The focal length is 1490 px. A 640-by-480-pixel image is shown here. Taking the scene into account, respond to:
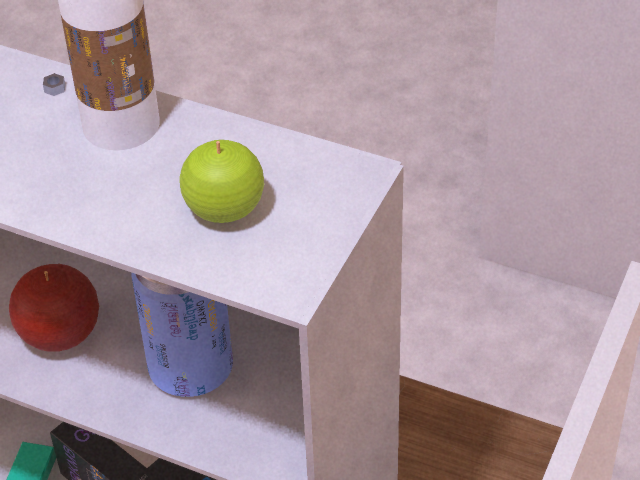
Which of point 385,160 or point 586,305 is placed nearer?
point 385,160

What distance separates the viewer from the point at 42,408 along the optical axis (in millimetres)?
1257

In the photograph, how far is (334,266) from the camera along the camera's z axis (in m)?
1.050

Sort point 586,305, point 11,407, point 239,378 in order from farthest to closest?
point 586,305 > point 11,407 > point 239,378

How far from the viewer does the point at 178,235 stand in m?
1.076

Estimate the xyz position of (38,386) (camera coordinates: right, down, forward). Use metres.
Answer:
(-0.240, 0.125, 1.273)

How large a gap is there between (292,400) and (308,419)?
16.6 centimetres

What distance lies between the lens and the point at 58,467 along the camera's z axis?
1492 mm

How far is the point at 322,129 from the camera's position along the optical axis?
10.309ft

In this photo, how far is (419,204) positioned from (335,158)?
1.863m

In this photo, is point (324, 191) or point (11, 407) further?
point (11, 407)

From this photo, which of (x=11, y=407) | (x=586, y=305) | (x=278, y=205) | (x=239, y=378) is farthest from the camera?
(x=586, y=305)

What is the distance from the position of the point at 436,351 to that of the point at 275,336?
1441 millimetres

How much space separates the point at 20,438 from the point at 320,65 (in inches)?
74.36

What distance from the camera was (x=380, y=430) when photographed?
50.98 inches

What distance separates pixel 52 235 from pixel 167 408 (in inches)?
9.29

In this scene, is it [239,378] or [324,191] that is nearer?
[324,191]

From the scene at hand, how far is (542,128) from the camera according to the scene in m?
2.578

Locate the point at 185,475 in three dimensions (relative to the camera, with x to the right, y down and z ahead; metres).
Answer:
(-0.126, 0.220, 1.396)

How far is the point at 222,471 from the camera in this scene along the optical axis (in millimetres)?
1208

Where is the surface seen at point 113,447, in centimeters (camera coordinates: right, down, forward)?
(-19.7, 19.7, 142.1)

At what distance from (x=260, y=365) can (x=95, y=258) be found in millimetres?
259

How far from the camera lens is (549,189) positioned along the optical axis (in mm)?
2671
